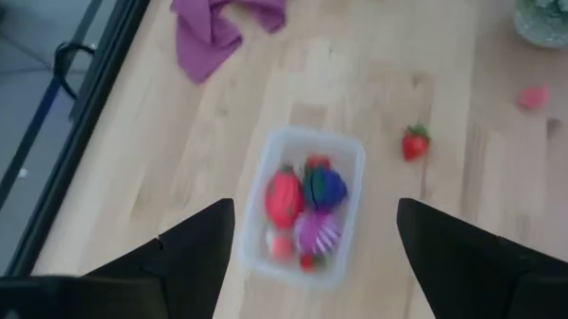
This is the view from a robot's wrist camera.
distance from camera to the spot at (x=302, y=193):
0.35 meters.
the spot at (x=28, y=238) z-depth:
0.42 meters.
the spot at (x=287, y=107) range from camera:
0.44 meters.
